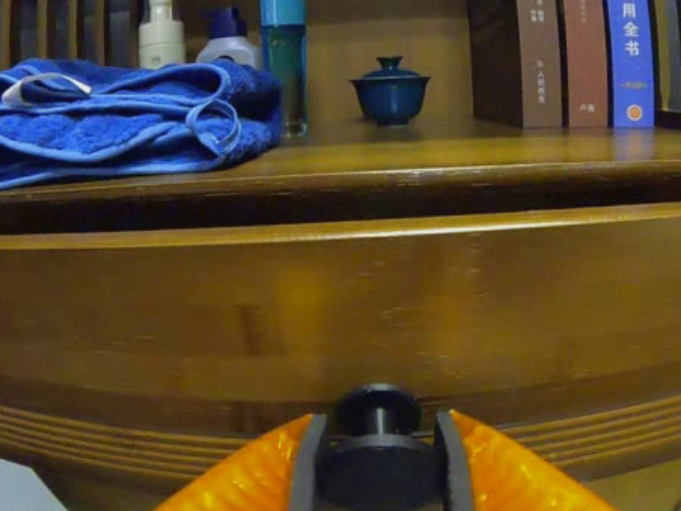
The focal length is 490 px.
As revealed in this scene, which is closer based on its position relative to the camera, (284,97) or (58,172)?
(58,172)

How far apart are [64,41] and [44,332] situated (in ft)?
1.110

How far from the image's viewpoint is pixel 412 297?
14.6cm

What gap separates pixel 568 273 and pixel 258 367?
4.14 inches

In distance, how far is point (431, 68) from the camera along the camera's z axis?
49.7 centimetres

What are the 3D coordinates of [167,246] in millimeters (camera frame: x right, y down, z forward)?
(-53, -2, 146)

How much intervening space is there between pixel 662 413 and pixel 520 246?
10.7 centimetres

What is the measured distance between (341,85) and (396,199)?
0.370 meters

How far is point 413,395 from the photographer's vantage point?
0.504 ft

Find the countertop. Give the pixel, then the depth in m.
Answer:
(466, 162), 0.202 m

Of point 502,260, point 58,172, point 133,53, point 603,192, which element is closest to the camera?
point 502,260

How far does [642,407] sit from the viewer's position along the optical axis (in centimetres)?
15.7

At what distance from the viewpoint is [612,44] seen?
316 millimetres

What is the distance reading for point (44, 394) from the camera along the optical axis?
17.5 cm

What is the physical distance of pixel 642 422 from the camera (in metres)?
0.157

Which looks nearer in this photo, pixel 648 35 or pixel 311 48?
pixel 648 35

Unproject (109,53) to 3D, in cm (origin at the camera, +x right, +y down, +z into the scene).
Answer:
(-24.3, -22.9, 42.7)

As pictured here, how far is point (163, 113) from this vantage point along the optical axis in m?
0.231
